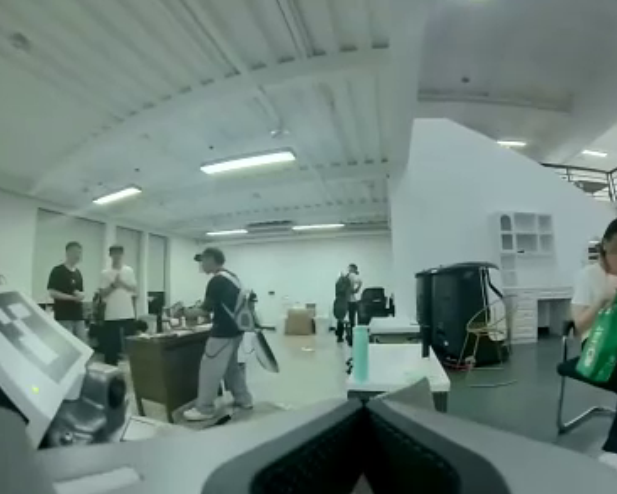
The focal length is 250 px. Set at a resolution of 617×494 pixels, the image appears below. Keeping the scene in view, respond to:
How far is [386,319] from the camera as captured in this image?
102.14 inches

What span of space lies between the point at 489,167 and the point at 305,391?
157.04 inches

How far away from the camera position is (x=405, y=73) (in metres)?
1.55

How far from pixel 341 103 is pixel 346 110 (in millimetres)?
108

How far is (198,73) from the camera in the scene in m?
1.97

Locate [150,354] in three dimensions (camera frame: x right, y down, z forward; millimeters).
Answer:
(-1381, 869, 1977)

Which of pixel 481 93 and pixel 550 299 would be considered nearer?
pixel 550 299

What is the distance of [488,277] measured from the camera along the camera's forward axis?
207.5 centimetres

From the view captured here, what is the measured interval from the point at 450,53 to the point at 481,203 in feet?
10.40

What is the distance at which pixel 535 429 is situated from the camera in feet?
2.72

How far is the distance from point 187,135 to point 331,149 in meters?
1.72

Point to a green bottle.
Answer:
[614, 329]

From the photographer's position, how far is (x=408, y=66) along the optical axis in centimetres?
148.6

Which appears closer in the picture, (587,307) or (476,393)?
(587,307)

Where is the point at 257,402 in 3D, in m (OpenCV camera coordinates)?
(-0.569, 1.518, 2.303)

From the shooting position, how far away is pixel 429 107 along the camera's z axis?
17.013 ft

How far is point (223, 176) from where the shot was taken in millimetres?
4086

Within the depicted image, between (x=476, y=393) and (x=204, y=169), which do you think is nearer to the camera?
(x=476, y=393)
